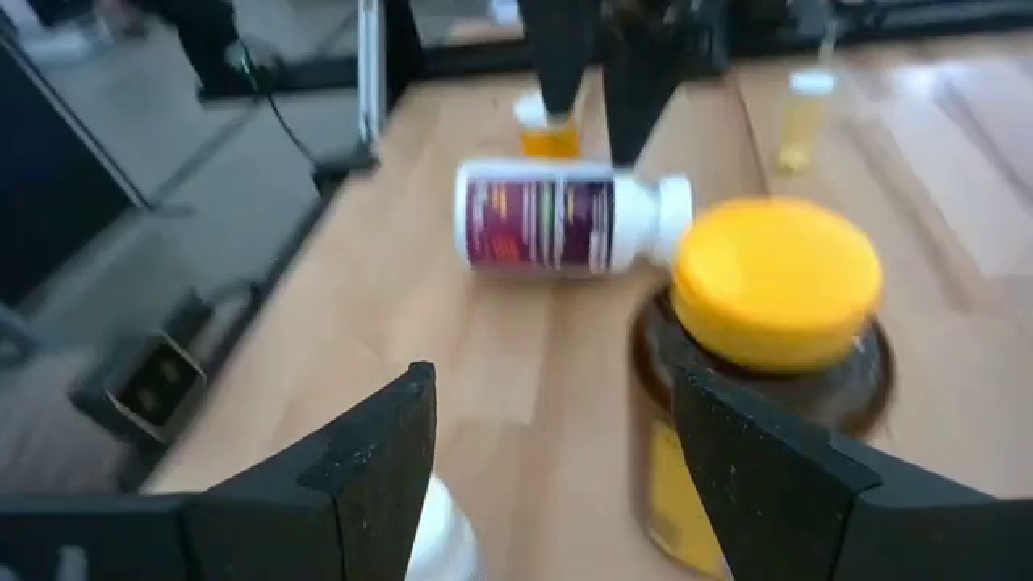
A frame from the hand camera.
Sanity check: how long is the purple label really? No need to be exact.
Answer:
0.08 meters
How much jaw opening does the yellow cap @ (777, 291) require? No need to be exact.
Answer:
0.04 meters
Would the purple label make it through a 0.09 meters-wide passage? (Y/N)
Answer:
Y
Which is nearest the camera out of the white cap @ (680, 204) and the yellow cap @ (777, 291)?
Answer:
the yellow cap
